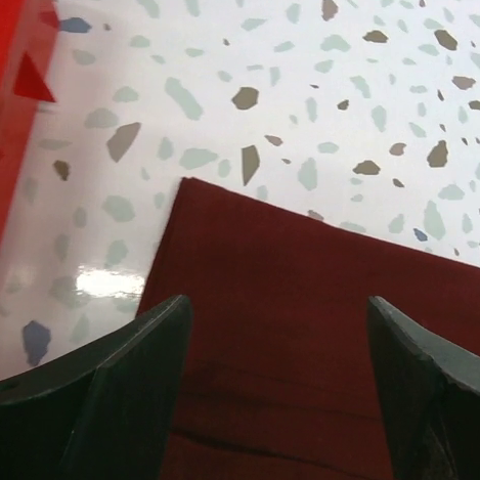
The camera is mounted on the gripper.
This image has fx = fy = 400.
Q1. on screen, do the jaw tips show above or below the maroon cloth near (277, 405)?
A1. above

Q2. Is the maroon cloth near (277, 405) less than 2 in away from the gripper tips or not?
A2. no

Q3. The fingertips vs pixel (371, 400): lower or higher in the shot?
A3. higher

